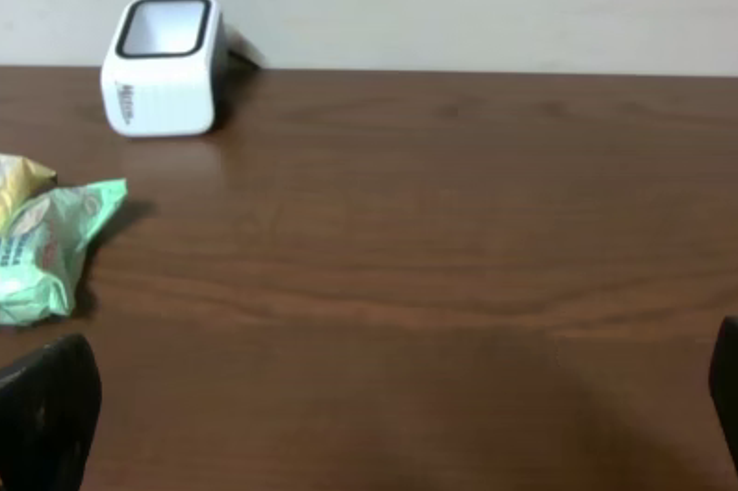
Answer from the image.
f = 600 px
Input: Suppose we store range-from-camera for the green packet seen at x=13, y=288 and the white barcode scanner. Which gets the maximum of the two ranges, the green packet seen at x=13, y=288 or the white barcode scanner?
Output: the white barcode scanner
Input: If the arms must not cross, with one working from the image's left and the other from its right, which object goes to the right arm, the white barcode scanner or the green packet seen at x=13, y=288?
Output: the white barcode scanner
Input: Packing a shelf left to right in the order shown in the photo, does the green packet seen at x=13, y=288 go in after or before the white barcode scanner?
Output: before
Input: Suppose both were swapped for identical balls at the same spots. Which ball would appear larger, the white barcode scanner or the green packet seen at x=13, y=288?
Output: the green packet
